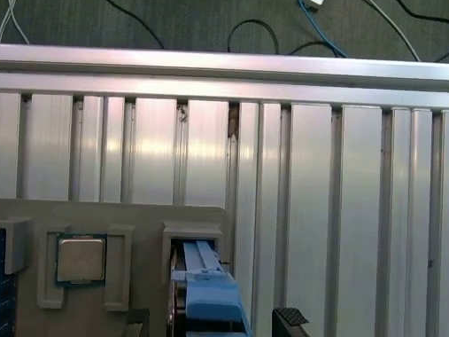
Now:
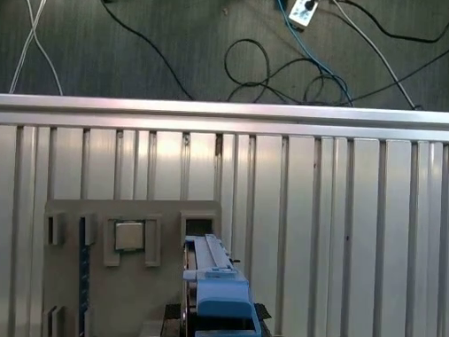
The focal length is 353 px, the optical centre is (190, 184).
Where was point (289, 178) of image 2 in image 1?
[342, 174]
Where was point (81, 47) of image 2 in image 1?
[65, 29]
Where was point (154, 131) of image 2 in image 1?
[132, 99]
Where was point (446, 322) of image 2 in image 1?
out of view
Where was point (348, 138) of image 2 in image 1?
[433, 110]
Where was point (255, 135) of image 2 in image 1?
[290, 104]
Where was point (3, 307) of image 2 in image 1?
out of view
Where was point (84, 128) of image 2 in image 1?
[23, 93]
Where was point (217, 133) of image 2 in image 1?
[231, 101]
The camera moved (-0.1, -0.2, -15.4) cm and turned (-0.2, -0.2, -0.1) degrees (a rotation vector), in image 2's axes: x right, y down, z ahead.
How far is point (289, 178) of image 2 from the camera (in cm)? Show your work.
In image 1: (342, 174)
Lens distortion: small
With the camera's turn undone = (342, 174) rotated by (0.2, 0.2, 0.1) degrees = (343, 173)
Disparity in x = 343 - 289 = 54 px
Pixels from centre = 343 - 190 = 153 px
Depth = (focal length × move right - pixels from centre × move ahead) / disparity = (353 × (-0.1) - 153 × (-15.4)) / 54 = (-35.3 - (-2356.2)) / 54 = 2320.9 / 54 = 43.0 cm
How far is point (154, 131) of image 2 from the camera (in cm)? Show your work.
In image 1: (132, 99)
Lens distortion: small
With the camera's turn undone = (132, 99) rotated by (0.2, 0.2, 0.1) degrees = (133, 98)
Disparity in y = 98 - 131 = -33 px
Pixels from centre = 98 - 184 = -86 px
Depth = (focal length × move down - pixels from centre × move ahead) / disparity = (353 × (-0.2) - (-86) × (-15.4)) / (-33) = (-70.6 - 1324.4) / (-33) = -1395 / (-33) = 42.3 cm
